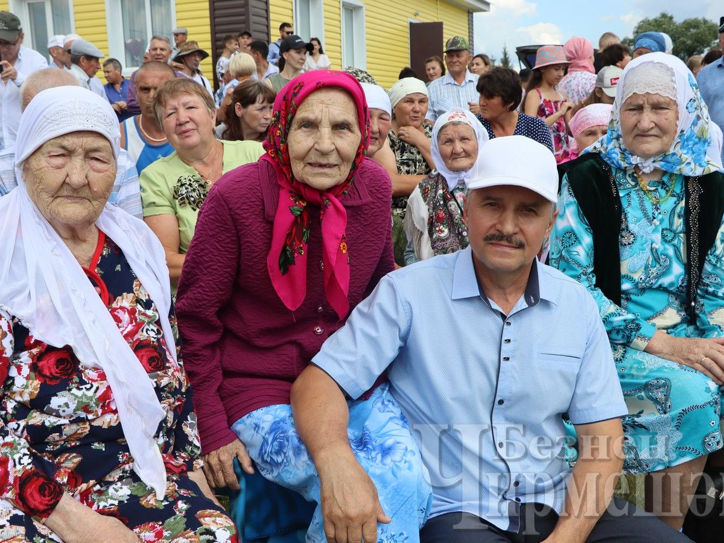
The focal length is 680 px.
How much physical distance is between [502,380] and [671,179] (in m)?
1.39

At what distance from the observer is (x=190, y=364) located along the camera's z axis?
7.44ft

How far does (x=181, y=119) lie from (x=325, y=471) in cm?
233

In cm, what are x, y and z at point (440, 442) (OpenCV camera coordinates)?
(24, 52, 207)

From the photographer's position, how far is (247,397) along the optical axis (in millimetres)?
2253

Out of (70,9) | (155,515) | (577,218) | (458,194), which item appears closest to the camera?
(155,515)

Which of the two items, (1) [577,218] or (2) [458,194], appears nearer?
(1) [577,218]

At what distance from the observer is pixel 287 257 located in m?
2.20

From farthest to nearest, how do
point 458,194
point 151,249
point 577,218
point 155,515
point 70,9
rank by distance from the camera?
point 70,9, point 458,194, point 577,218, point 151,249, point 155,515

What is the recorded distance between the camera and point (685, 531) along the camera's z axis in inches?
103

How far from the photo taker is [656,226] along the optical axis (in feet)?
9.16

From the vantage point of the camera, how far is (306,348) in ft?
7.58

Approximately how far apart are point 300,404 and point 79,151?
97cm

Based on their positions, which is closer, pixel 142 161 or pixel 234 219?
pixel 234 219

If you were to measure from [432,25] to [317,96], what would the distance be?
55.7ft

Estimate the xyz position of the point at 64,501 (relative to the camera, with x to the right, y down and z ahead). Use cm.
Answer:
(-75, 58, 172)

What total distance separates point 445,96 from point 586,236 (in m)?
7.94

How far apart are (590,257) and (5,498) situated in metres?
2.21

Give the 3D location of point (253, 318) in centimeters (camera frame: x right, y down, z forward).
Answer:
(-37, 16, 231)

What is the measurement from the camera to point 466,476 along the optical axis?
203cm

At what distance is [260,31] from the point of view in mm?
12718

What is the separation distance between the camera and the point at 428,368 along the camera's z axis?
2.06m

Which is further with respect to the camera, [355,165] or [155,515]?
[355,165]
